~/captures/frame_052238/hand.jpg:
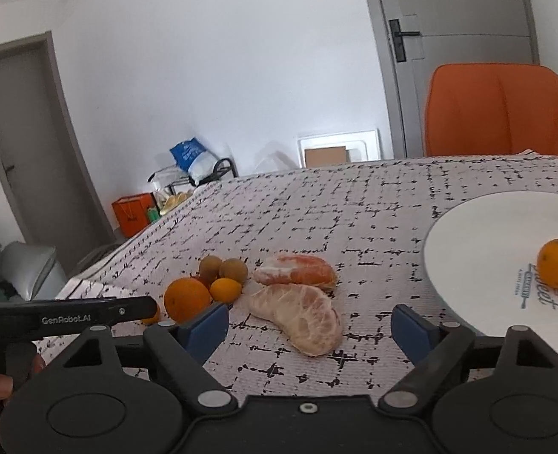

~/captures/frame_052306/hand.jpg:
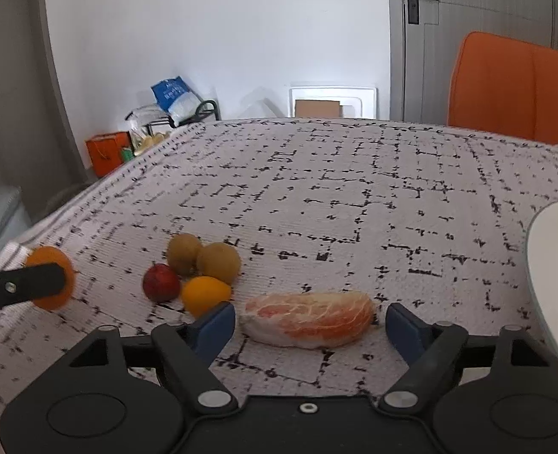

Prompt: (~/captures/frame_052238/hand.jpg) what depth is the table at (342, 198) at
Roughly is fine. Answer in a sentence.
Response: The depth is 41 centimetres.

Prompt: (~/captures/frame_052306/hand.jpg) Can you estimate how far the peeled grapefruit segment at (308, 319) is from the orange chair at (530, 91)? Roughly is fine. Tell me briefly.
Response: ~72 centimetres

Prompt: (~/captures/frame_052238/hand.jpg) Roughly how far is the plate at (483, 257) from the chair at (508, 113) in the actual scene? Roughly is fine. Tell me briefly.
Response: About 62 centimetres apart.

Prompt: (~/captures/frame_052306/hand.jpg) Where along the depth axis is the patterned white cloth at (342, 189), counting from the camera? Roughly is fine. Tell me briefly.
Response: About 26 centimetres.

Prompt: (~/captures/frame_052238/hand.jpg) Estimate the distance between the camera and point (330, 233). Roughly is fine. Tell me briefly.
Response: Roughly 33 centimetres.

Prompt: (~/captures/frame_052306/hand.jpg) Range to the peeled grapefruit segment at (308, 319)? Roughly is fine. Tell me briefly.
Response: 14 centimetres from the camera.

